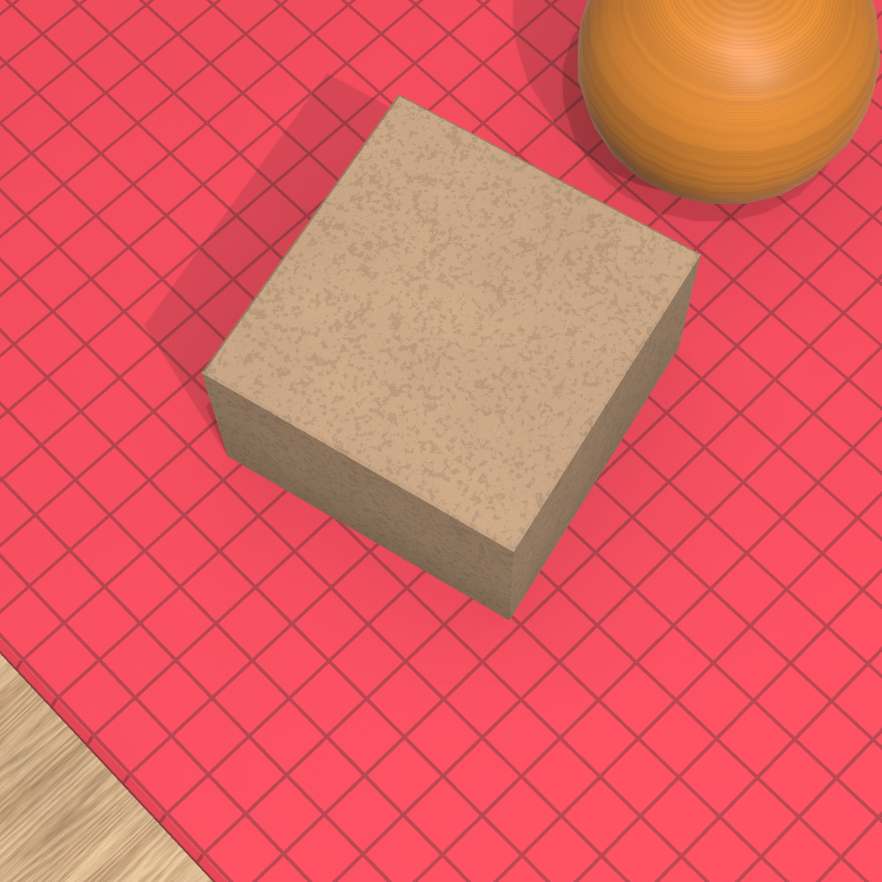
### whats closer to the camera the point at (693, 272) or the point at (33, 836)
Use a full sentence.
In the depth comparison of the point at (693, 272) and the point at (33, 836), the closer one is the point at (693, 272).

### Looking at this photo, is the point at (430, 517) farther from the camera than the point at (30, 875)?
Nope.

### How far off is the box near (452, 353) from the point at (30, 875)? Use a full sentence.
The segment joining the point at (30, 875) and the box near (452, 353) has a length of 41.1 in.

### Compute the norm of the vector from the point at (33, 836) to the point at (682, 63). Use a full sentence.
The distance separating the point at (33, 836) and the point at (682, 63) is roughly 42.1 in.

### What's the camera depth reading for the box near (452, 353)? Use a full sentence.
The box near (452, 353) is at a depth of 19.8 in.

### What depth would a depth sensor at the camera report for the point at (549, 268)? Use a full sentence.
The distance between the camera and the point at (549, 268) comes out to 20.1 in.

### How far back from the lens is the point at (682, 63)? Use a full sentence.
Looking through the camera, the point at (682, 63) is about 20.5 in away.

